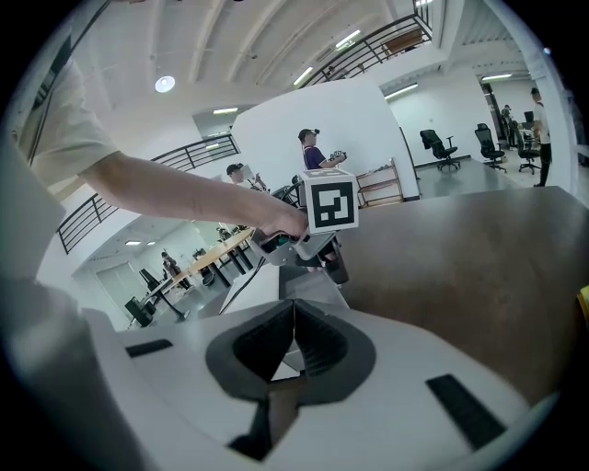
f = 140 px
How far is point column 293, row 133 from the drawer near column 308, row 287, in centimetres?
~320.5 cm

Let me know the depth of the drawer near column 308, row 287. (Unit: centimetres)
33.5 cm, roughly.

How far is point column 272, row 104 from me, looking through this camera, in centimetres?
245.2 cm or so.

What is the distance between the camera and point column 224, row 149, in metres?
I'd say 3.917 m.

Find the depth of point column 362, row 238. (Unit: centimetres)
Roughly 42.2 cm from the viewpoint.

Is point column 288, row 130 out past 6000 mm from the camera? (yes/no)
no

